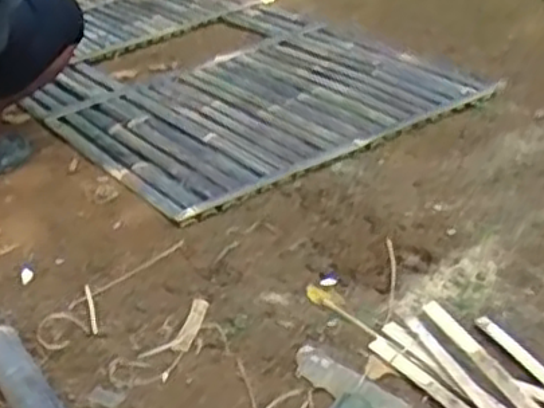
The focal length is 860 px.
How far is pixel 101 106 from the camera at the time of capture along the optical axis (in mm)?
2263

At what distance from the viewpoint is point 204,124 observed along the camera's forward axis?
2.094 m

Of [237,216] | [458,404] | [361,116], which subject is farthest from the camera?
[361,116]

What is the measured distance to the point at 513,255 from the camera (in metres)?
1.472

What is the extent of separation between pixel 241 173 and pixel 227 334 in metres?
0.551

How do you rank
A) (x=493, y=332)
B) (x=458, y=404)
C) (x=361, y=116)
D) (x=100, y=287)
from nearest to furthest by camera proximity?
(x=458, y=404) < (x=493, y=332) < (x=100, y=287) < (x=361, y=116)

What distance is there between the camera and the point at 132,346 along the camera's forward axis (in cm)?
135.0

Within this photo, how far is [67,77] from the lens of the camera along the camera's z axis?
240.2 cm

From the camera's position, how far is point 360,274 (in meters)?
1.460

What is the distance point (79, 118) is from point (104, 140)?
16.1cm

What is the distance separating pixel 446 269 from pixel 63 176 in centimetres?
89.6

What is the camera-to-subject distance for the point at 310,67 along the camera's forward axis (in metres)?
2.372

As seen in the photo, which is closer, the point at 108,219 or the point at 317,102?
the point at 108,219

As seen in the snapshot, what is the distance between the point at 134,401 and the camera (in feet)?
4.032

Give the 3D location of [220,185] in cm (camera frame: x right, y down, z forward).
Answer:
(-10.8, -3.8, 181.5)

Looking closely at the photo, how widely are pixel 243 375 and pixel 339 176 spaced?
625 mm

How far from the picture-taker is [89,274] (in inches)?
61.03

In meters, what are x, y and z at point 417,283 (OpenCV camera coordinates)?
(0.242, 0.134, 1.447)

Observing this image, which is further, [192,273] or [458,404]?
[192,273]

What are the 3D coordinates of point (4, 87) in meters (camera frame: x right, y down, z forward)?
(-0.599, -0.261, 1.915)

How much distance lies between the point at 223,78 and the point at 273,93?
0.667 ft

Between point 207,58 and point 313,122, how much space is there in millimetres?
652

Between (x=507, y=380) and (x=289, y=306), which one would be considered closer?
(x=507, y=380)
